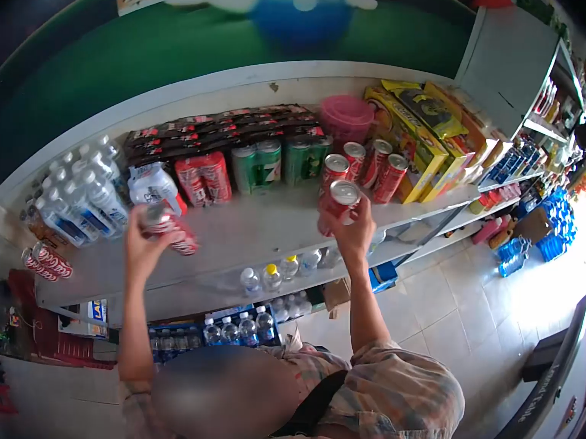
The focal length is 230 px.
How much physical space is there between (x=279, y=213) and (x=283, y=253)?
96mm

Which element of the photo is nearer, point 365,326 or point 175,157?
point 365,326

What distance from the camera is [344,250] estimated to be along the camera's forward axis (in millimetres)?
407

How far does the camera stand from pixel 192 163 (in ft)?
1.54

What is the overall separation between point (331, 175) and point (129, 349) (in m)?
0.51

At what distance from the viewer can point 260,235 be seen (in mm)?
540

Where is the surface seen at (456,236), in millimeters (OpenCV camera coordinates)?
(1369, 122, 1596)

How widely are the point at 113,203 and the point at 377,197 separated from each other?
65.8 cm

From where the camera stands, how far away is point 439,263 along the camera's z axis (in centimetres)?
158.0

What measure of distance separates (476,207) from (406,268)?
722 mm

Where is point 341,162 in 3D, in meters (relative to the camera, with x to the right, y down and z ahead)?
(0.104, -0.124, 0.490)

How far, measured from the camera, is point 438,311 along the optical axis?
1404mm

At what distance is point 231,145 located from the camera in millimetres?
488

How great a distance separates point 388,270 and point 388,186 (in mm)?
926

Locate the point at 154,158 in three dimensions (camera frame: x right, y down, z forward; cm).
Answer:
(-30.4, -14.0, 44.1)

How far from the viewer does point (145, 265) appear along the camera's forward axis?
319 millimetres

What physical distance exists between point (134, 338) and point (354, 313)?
0.39 metres

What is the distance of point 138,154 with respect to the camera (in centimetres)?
43.5

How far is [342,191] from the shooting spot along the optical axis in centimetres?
39.6
